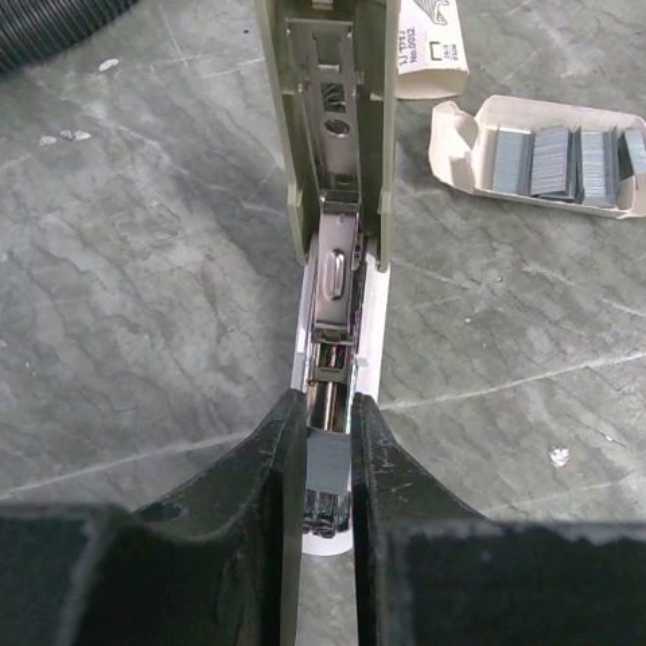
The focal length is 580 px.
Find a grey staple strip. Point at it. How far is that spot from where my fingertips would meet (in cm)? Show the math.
Where the fingertips would meet: pixel (334, 395), depth ~ 14.9 cm
Grey staple strip: pixel (516, 141), depth ~ 20.9 cm
Forward = object depth - fingertip depth = 20.9 - 14.9 = 6.0 cm
Right of the fingertips ~ 6.3 cm
Down from the fingertips ~ -8.4 cm
Distance = sqrt(forward**2 + right**2 + down**2) = sqrt(6.0**2 + 6.3**2 + (-8.4)**2) = 12.1 cm
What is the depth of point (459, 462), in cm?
19.9
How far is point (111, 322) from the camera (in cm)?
21.4
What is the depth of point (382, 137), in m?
0.141
